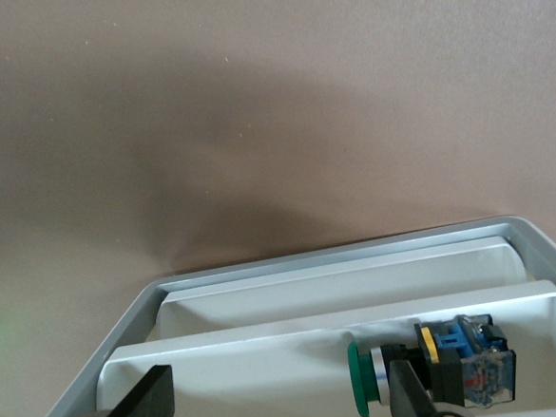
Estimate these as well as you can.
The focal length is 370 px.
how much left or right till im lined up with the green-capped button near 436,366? right: 6.9 centimetres
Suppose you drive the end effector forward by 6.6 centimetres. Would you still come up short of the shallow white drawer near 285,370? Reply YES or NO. NO
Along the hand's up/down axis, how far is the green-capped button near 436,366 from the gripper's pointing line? up: 0.1 centimetres
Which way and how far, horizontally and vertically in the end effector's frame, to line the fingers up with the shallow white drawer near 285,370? left: 0.2 centimetres and down: 2.0 centimetres
